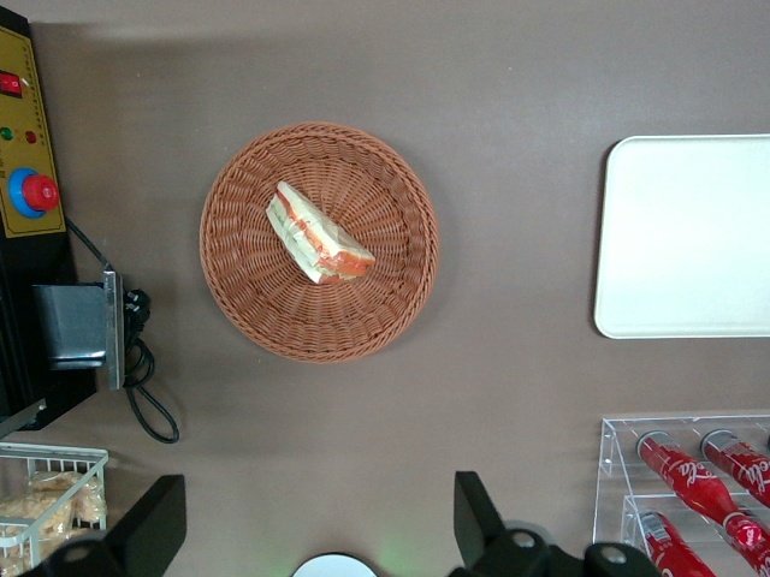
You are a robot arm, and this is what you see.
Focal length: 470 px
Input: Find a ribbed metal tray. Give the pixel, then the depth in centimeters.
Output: Not in the image.
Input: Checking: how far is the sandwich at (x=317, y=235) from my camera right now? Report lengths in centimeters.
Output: 51.5
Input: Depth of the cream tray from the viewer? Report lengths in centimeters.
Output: 61.4
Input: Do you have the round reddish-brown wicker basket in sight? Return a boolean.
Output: True
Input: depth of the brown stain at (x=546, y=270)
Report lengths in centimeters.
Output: Can't see any brown stain.
